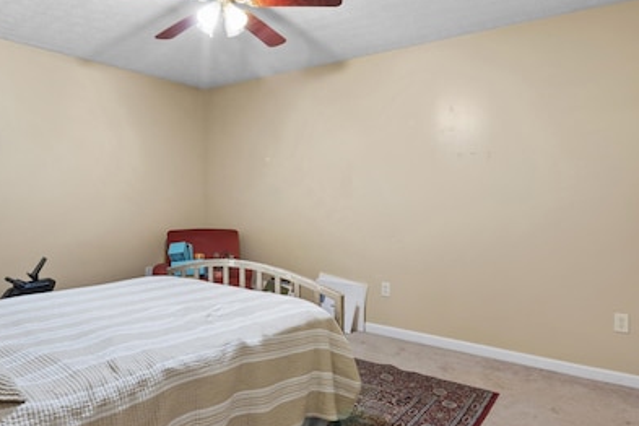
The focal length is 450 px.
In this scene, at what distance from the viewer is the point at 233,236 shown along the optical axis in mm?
4434

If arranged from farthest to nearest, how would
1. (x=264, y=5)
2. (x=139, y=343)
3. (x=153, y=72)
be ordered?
(x=153, y=72), (x=264, y=5), (x=139, y=343)

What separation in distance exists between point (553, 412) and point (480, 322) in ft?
2.96

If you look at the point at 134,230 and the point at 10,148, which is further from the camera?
the point at 134,230

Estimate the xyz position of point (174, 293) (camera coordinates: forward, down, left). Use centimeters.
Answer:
(244, 44, 81)

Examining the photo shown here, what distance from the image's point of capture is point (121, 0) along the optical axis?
8.56 feet

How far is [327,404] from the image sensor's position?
2.04 meters

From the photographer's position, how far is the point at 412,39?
3.47 metres

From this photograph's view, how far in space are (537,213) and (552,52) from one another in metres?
1.07

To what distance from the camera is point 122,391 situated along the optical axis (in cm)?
129

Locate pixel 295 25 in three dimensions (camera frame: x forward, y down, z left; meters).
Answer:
(3.12, -1.31, 0.18)

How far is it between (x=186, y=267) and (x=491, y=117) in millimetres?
2537

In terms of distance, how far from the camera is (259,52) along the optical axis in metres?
3.70

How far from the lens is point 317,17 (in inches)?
117

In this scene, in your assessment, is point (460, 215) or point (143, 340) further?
point (460, 215)

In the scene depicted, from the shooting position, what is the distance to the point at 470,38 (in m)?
3.39

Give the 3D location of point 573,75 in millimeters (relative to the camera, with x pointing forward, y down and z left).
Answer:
(3075, -887, -1608)

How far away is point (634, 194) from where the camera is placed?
2933 millimetres

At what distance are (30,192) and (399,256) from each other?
297 cm

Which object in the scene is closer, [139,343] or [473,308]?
[139,343]

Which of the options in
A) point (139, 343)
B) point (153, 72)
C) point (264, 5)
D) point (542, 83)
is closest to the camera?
point (139, 343)

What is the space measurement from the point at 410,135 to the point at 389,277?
116cm

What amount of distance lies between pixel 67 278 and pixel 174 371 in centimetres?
271
